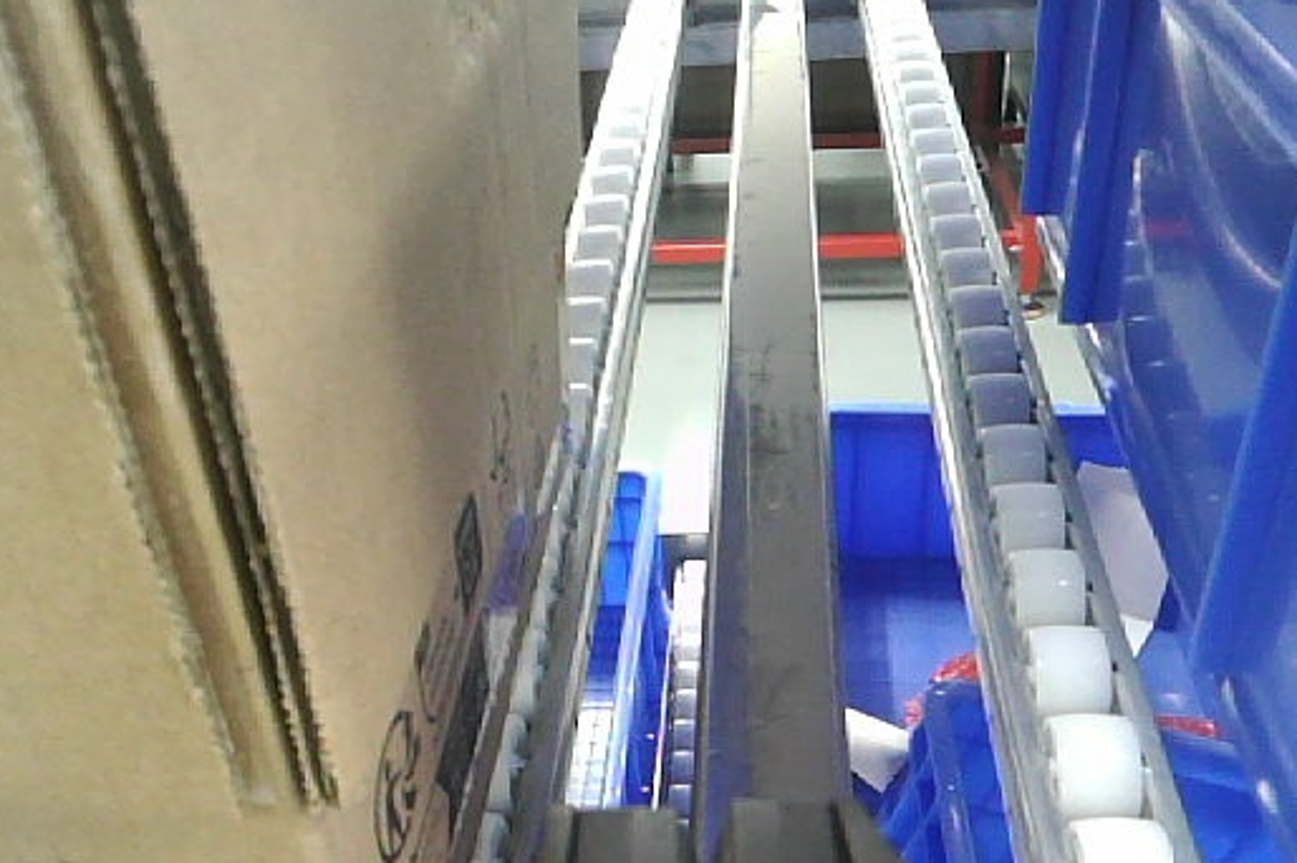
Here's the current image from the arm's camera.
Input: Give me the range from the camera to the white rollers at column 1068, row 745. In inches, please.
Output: Estimated at 13.6 inches.
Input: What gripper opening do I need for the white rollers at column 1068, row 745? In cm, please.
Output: Around 2.3 centimeters across.
